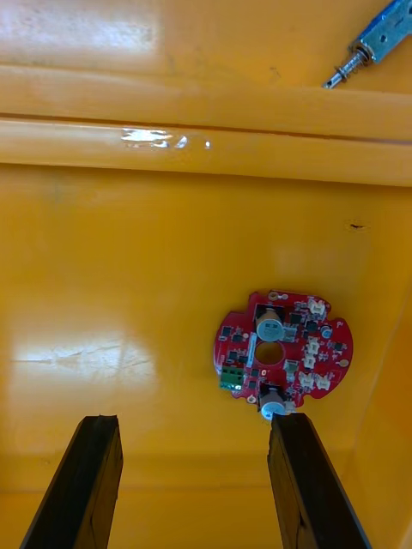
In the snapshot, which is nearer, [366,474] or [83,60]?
[83,60]

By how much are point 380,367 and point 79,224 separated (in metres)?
0.231

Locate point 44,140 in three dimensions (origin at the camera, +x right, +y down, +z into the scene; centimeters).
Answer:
(-5.3, -4.4, 11.6)

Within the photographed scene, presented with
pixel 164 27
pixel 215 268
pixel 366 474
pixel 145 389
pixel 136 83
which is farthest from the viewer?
pixel 366 474

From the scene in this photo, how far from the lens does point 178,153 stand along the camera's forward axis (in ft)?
0.388

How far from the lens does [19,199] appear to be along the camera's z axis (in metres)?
0.184

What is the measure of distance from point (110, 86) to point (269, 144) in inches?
2.24

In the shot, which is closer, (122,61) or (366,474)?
(122,61)

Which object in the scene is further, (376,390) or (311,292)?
(376,390)

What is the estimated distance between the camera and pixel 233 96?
0.112 meters

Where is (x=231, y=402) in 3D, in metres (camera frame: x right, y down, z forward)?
(0.025, 0.102, 0.251)

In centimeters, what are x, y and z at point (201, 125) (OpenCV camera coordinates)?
(0.1, -4.8, 11.5)

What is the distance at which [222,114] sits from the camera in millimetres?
114

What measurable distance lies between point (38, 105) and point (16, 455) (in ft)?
0.871

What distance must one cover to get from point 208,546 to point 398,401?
0.195 m

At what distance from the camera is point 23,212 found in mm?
187

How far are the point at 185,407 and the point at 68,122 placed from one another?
21.0 centimetres

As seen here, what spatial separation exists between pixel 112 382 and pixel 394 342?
0.657 ft

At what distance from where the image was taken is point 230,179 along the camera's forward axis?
0.186m

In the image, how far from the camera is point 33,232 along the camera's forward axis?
19.2 cm

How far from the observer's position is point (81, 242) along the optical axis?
0.196 metres

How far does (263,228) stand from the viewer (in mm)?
199

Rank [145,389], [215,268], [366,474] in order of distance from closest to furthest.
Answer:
[215,268] → [145,389] → [366,474]
